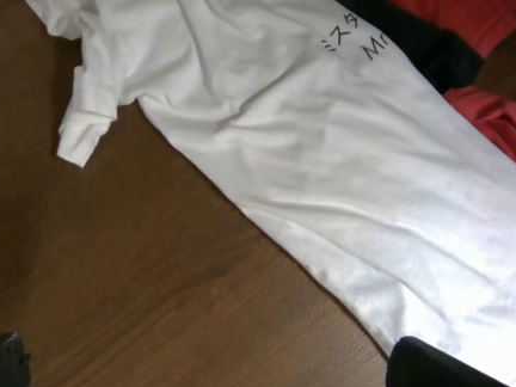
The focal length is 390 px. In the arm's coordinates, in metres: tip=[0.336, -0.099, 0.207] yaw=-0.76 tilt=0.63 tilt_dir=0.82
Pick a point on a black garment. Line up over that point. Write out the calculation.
Black garment: at (447, 61)
Where the gripper would land: (208, 312)
Offset right in the picture ≈ 0.194 m
Offset up in the picture ≈ 0.204 m
Picture right, in the arm's axes = (cos(yaw), sin(yaw)) = (cos(-0.76), sin(-0.76)) = (0.725, -0.689)
Picture up, in the arm's axes = (-sin(yaw), cos(yaw)) = (0.689, 0.725)
Move = offset right × picture right + offset up × picture up = 0.194 × (0.725, -0.689) + 0.204 × (0.689, 0.725) = (0.281, 0.014) m
Target = tip + move = (0.336, -0.099) + (0.281, 0.014) = (0.617, -0.085) m
Distance to move = √(0.281² + 0.014²) = 0.281 m
Lined up before the move (within 0.02 m)? 0.281 ≥ 0.02, so no
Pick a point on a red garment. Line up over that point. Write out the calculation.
Red garment: at (511, 127)
Where the gripper would land: (208, 312)
Offset right in the picture ≈ 0.241 m
Offset up in the picture ≈ 0.148 m
Picture right, in the arm's axes = (cos(yaw), sin(yaw)) = (cos(-0.76), sin(-0.76)) = (0.725, -0.689)
Picture up, in the arm's axes = (-sin(yaw), cos(yaw)) = (0.689, 0.725)
Move = offset right × picture right + offset up × picture up = 0.241 × (0.725, -0.689) + 0.148 × (0.689, 0.725) = (0.277, -0.059) m
Target = tip + move = (0.336, -0.099) + (0.277, -0.059) = (0.613, -0.158) m
Distance to move = √(0.277² + (-0.059)²) = 0.283 m
Lined up before the move (within 0.02 m)? 0.283 ≥ 0.02, so no
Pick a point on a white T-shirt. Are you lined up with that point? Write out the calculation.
White T-shirt: at (286, 96)
Where the gripper would land: (208, 312)
Offset right in the picture ≈ 0.059 m
Offset up in the picture ≈ 0.170 m
Picture right, in the arm's axes = (cos(yaw), sin(yaw)) = (cos(-0.76), sin(-0.76)) = (0.725, -0.689)
Picture up, in the arm's axes = (-sin(yaw), cos(yaw)) = (0.689, 0.725)
Move = offset right × picture right + offset up × picture up = 0.059 × (0.725, -0.689) + 0.170 × (0.689, 0.725) = (0.160, 0.083) m
Target = tip + move = (0.336, -0.099) + (0.160, 0.083) = (0.496, -0.016) m
Distance to move = √(0.160² + 0.083²) = 0.180 m
Lined up (within 0.02 m)? 0.180 ≥ 0.02, so no
